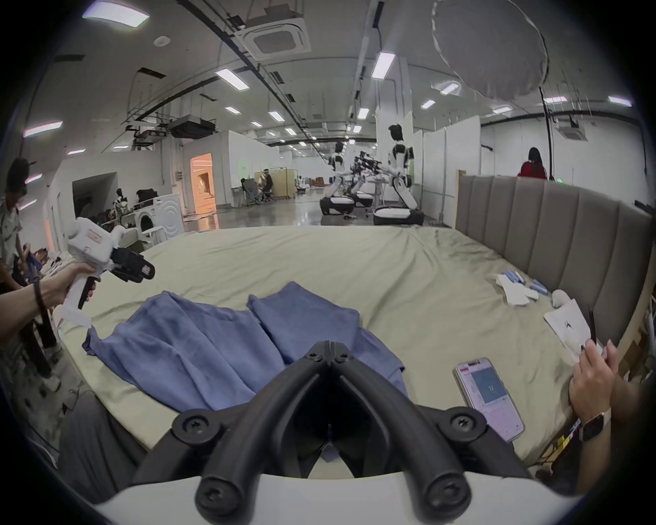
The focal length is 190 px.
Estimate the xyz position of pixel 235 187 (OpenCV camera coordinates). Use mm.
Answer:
(-3561, -2880, 6596)

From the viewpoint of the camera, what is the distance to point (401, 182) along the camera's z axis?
2378 mm

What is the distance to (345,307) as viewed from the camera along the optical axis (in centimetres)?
39.3

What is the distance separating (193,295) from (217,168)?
25.703ft

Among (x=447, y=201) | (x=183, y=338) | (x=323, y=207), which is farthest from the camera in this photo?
(x=323, y=207)

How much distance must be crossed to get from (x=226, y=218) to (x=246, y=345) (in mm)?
5632

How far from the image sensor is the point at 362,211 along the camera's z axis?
4446mm

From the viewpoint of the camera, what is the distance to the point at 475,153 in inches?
71.74

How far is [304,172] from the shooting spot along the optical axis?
7.653m

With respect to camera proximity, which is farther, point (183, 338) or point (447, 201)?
point (447, 201)

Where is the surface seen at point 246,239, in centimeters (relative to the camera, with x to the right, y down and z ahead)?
(-40.0, -11.3, 90.5)

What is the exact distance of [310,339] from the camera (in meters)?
0.306

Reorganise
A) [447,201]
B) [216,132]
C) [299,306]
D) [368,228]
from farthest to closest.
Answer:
[216,132] → [447,201] → [368,228] → [299,306]

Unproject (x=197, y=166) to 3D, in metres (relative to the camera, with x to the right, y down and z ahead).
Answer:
(-5.338, -3.964, 6.201)

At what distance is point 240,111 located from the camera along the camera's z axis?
631.9 centimetres

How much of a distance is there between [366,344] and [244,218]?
5.196 metres

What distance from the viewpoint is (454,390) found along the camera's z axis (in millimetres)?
195

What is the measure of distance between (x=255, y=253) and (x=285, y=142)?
8.380 m

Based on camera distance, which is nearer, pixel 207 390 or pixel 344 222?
pixel 207 390

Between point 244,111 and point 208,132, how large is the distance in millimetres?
2164

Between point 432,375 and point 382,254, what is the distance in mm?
487

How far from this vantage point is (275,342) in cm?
29.7

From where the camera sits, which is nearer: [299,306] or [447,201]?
[299,306]
